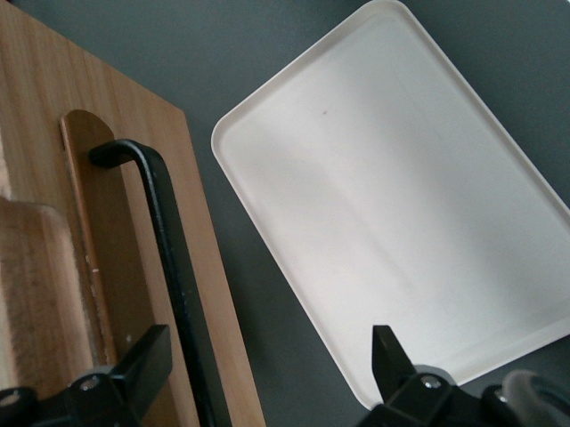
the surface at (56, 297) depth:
13 centimeters
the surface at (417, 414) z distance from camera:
8 centimeters
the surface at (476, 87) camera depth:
35 centimeters
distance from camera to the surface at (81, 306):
13 centimeters
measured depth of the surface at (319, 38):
40 centimeters
